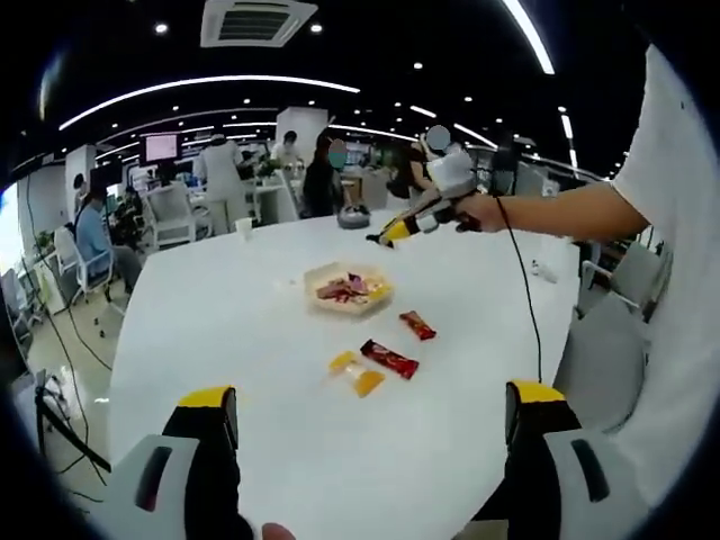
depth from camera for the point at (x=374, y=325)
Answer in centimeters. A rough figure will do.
It's roughly 38 cm from the lens.

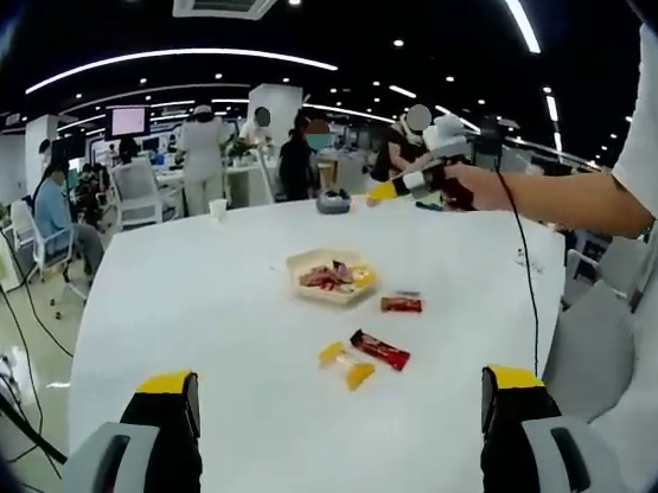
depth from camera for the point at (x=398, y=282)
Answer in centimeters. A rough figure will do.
It's roughly 54 cm from the lens.

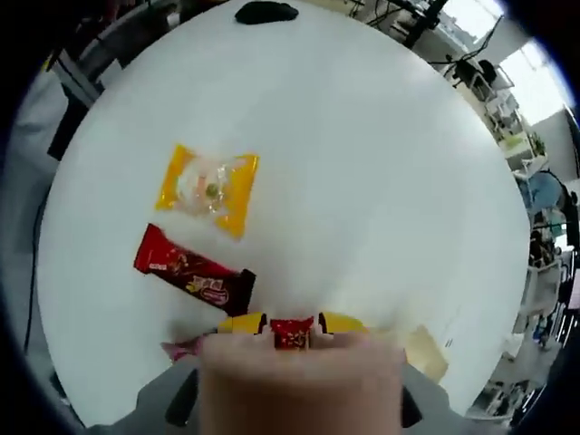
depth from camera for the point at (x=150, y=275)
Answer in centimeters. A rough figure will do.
It's roughly 12 cm from the lens.

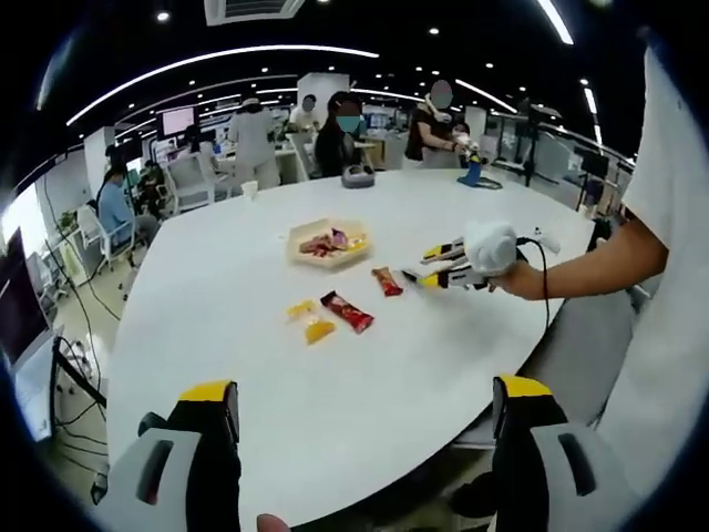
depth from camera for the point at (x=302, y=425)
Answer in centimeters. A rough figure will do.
It's roughly 24 cm from the lens.

